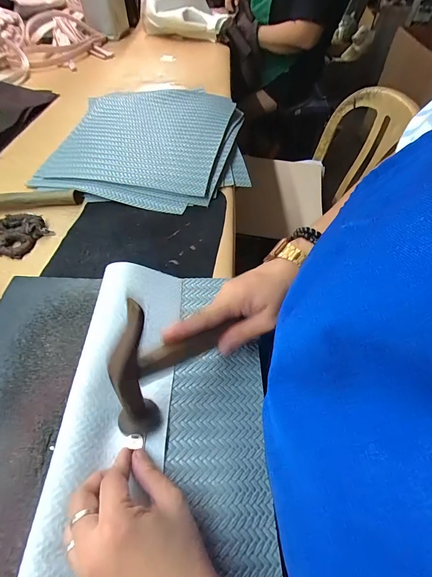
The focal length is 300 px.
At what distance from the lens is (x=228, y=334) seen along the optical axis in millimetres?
300

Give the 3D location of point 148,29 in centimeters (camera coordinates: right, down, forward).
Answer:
(-23.8, -91.2, 107.2)

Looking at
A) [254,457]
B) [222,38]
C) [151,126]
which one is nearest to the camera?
[254,457]

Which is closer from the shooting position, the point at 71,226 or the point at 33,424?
the point at 33,424

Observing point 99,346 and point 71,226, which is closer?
point 99,346

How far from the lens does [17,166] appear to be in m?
0.612

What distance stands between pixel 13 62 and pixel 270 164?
0.803 meters

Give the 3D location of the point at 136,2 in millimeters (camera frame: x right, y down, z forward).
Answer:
(-317, -1133, 1208)

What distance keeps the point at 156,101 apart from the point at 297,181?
0.523 m

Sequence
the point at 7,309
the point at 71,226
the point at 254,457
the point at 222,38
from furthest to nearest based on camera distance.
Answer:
the point at 222,38 > the point at 71,226 > the point at 7,309 > the point at 254,457

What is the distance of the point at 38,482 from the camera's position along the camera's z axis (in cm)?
26.8

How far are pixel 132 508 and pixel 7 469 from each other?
14.4 cm

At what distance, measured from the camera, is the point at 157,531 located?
0.207m

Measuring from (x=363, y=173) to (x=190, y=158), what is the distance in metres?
0.579

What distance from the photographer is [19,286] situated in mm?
398

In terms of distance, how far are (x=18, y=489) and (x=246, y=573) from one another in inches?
7.98

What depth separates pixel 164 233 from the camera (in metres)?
0.488

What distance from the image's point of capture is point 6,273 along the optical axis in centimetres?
43.6

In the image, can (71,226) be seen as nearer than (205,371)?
No

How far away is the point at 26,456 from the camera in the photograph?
281mm

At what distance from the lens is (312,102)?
46.22 inches

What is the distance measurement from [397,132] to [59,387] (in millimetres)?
918

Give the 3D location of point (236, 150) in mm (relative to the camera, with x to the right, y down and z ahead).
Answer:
(43, -283, 628)
